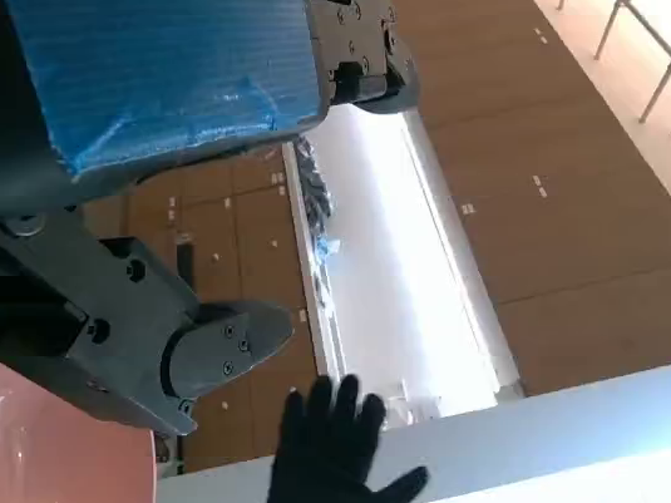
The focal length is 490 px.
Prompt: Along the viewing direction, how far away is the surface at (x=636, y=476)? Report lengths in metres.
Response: 1.1 meters

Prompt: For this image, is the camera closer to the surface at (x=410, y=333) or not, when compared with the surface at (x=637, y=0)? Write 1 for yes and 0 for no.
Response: 1

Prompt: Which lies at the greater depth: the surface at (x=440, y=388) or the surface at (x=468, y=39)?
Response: the surface at (x=468, y=39)

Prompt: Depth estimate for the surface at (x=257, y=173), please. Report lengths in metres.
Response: 2.5 meters

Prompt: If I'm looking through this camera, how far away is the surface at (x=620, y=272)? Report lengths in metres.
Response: 2.0 meters

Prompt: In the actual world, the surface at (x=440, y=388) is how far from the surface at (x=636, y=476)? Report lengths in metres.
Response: 1.2 meters

